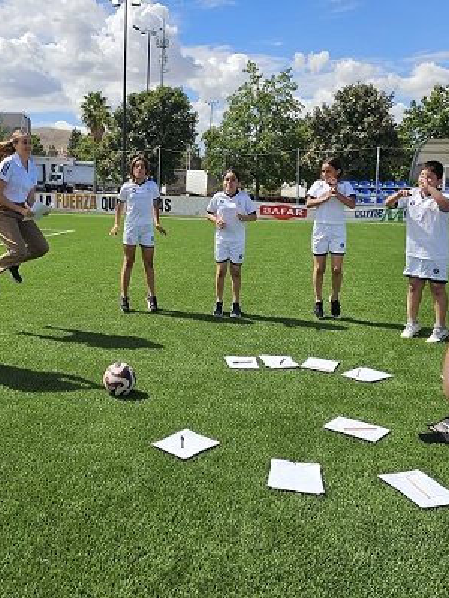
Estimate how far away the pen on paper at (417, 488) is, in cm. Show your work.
Edge pixels: (406, 477), (430, 499)
True size ≈ 18.7 cm
Apparent size = √((430 − 406)² + (499 − 477)²) = 33 px
Focal length ≈ 550 px
Depth = focal length × true size ÷ apparent size = 550 × 18.7 ÷ 33 = 311.7 cm
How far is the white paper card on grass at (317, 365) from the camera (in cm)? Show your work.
Edge pixels: (303, 362), (336, 368)
True size ≈ 33.7 cm
Apparent size = √((336 − 303)² + (368 − 362)²) = 34 px
Depth = focal length × true size ÷ apparent size = 550 × 33.7 ÷ 34 = 545.1 cm
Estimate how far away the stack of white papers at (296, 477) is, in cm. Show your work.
Edge pixels: (268, 475), (323, 482)
True size ≈ 32.9 cm
Apparent size = √((323 − 268)² + (482 − 475)²) = 55 px
Depth = focal length × true size ÷ apparent size = 550 × 32.9 ÷ 55 = 329.0 cm
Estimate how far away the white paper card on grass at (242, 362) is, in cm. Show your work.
Edge pixels: (225, 362), (258, 362)
True size ≈ 32.9 cm
Apparent size = 258 − 225 = 33 px
Depth = focal length × true size ÷ apparent size = 550 × 32.9 ÷ 33 = 548.3 cm
